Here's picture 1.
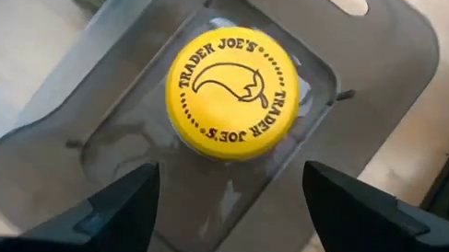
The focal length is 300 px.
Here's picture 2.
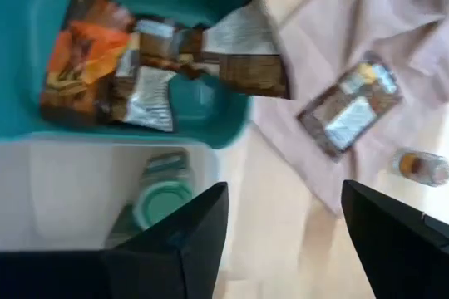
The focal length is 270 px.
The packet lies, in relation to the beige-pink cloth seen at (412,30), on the left side of it in the image.
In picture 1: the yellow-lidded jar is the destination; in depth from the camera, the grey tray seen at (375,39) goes closer
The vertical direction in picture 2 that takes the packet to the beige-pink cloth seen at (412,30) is up.
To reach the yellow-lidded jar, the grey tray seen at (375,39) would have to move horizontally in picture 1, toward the left.
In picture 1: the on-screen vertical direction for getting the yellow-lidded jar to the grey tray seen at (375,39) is up
